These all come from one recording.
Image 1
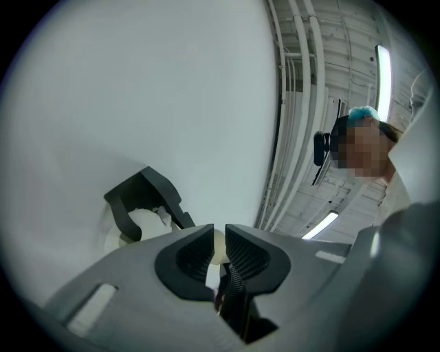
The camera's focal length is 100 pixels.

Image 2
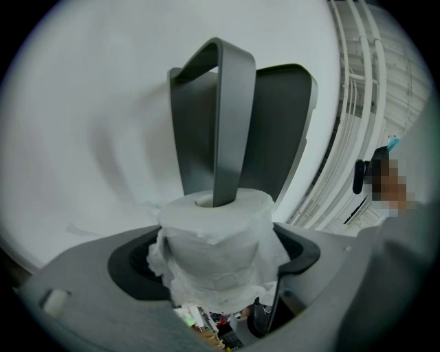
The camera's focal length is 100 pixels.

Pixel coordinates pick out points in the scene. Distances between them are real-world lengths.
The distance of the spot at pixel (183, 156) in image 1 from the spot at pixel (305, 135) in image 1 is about 1568 millimeters.
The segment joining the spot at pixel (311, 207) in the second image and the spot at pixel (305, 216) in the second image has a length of 224 millimeters.
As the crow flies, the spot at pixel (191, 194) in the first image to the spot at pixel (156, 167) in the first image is 145 millimeters.
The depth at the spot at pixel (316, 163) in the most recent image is 831 millimeters.
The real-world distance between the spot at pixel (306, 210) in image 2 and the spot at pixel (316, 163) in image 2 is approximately 1037 millimeters.
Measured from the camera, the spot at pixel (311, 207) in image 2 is 1337 millimeters away.
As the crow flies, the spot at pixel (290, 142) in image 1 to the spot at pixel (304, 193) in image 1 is 1200 millimeters.
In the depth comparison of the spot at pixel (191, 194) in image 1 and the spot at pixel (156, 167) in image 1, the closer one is the spot at pixel (156, 167) in image 1.
